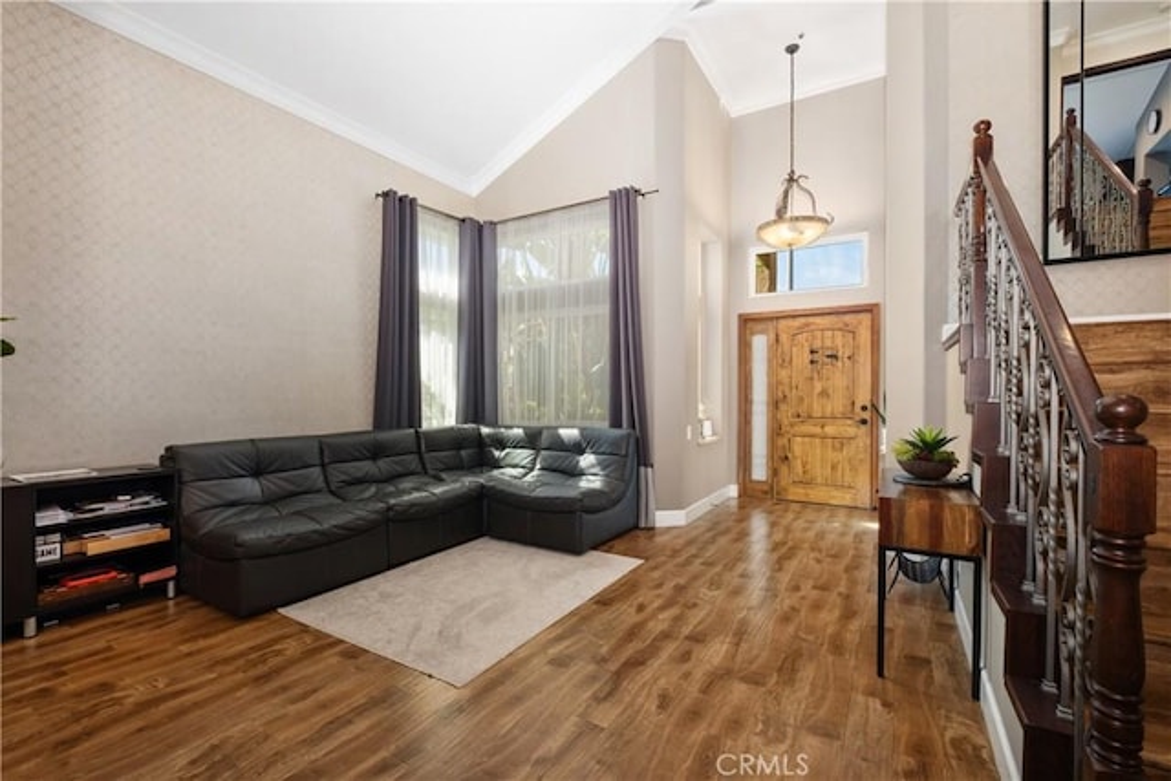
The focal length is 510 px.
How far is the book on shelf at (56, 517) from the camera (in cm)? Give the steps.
Edges: (34, 520), (72, 513)
Actual size ≈ 19.7 cm
Size in the image = √((72 − 34)² + (520 − 513)²) = 39 px
Distance = focal length × actual size / size in the image = 510 × 19.7 / 39 = 257.6 cm
